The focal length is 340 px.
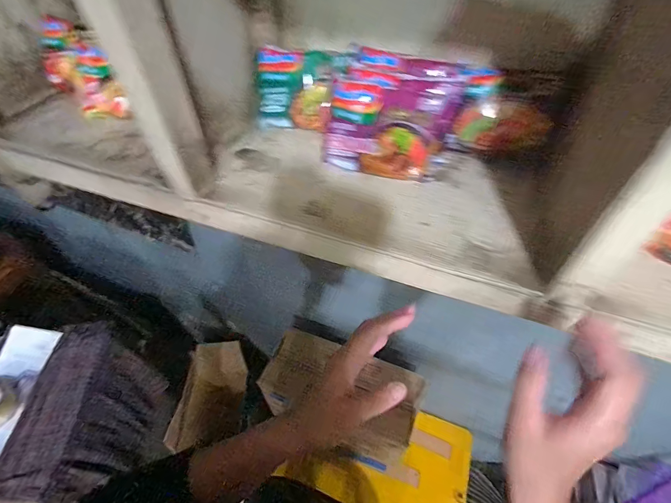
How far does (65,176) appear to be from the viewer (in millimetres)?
608

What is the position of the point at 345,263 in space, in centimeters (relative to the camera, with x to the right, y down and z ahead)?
(1.1, 1.2, 37.0)

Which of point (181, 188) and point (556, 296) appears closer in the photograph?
point (556, 296)

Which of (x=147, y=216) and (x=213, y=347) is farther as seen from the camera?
(x=213, y=347)

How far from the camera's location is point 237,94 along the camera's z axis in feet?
1.496

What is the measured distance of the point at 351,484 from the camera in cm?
117.1

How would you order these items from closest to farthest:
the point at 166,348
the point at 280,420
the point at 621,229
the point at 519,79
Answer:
the point at 621,229, the point at 519,79, the point at 280,420, the point at 166,348

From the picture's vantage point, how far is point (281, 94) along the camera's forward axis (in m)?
0.457

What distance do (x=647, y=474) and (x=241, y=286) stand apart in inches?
53.01

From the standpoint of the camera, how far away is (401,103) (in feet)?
1.193

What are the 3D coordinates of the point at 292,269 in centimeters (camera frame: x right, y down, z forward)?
(-17.1, 7.2, 134.4)

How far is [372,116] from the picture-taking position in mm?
377

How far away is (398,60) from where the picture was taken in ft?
1.382

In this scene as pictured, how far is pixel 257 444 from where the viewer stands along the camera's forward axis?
100.5cm

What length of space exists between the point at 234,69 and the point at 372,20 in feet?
0.604

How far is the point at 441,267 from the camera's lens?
33.4 cm

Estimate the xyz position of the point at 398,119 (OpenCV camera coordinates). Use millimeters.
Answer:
(68, -142, 369)

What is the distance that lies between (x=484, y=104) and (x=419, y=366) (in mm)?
779

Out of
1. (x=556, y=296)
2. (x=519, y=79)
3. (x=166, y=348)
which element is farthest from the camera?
(x=166, y=348)

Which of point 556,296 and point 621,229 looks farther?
point 556,296

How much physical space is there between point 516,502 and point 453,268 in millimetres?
187

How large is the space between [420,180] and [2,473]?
0.999 metres

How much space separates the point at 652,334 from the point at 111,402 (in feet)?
3.645
